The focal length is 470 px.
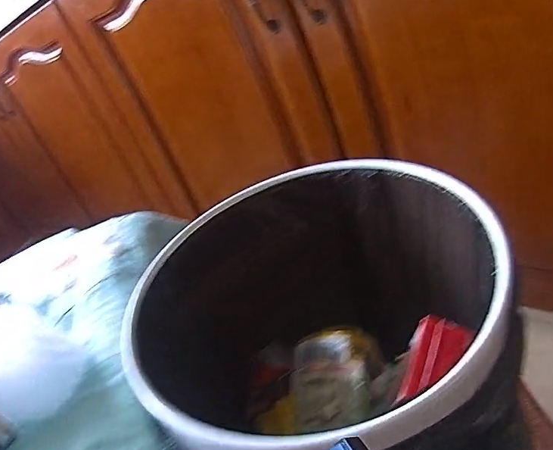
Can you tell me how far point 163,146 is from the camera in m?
0.931

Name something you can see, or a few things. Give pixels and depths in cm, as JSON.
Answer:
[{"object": "white-rimmed bin", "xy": [305, 445], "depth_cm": 15.1}]

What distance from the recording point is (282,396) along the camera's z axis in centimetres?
29.0

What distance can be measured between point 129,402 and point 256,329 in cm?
12.5

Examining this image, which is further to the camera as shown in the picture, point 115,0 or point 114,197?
point 114,197

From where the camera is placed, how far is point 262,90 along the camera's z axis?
727mm

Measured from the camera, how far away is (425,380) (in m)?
0.221

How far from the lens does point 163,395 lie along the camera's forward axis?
0.202 metres

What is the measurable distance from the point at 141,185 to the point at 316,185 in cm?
81.8

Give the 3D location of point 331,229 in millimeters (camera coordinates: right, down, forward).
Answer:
(39, 3, 324)

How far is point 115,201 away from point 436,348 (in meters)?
1.058

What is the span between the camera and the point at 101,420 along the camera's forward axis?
0.680 feet

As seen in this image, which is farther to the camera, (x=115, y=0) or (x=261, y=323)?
(x=115, y=0)

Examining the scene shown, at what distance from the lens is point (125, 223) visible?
40.9cm

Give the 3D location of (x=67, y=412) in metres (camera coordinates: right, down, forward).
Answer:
(-0.111, 0.100, 0.218)

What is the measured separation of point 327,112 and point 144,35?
13.41 inches

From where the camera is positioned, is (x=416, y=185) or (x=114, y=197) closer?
(x=416, y=185)

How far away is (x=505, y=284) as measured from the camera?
7.10 inches
